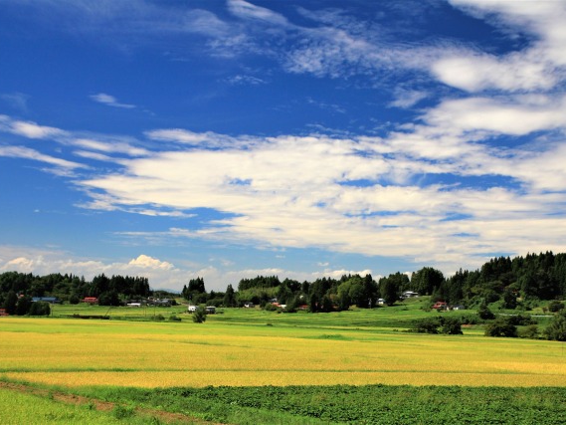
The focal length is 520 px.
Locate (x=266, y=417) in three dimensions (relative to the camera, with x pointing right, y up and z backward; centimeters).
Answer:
(-87, -1064, -2686)

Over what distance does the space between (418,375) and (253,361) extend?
52.9 feet

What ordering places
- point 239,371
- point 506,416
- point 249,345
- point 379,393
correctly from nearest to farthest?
point 506,416
point 379,393
point 239,371
point 249,345

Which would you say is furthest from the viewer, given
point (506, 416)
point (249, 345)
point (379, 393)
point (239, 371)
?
point (249, 345)

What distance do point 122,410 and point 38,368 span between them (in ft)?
65.4

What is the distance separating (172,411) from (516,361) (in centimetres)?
4778

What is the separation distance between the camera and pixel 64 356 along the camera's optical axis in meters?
51.6

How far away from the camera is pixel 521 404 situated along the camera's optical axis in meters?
33.2

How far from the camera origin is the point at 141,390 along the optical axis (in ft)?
109

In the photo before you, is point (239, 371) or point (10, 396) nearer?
point (10, 396)

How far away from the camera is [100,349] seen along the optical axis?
59706mm

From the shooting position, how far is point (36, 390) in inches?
1311

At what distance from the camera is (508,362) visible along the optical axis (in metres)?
59.5

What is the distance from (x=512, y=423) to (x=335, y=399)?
10185 mm

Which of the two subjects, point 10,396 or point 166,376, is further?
point 166,376

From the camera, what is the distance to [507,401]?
34.1 meters

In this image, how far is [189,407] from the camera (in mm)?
29165

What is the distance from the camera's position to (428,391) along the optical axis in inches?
1444

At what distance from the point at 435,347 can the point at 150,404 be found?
5798 centimetres

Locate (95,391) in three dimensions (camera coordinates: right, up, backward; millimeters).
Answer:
(-11738, -11261, -32628)

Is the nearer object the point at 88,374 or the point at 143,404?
the point at 143,404

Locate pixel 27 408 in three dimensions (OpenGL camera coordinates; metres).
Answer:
(-13.36, -10.26, -27.20)

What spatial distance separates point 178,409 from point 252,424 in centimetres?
500
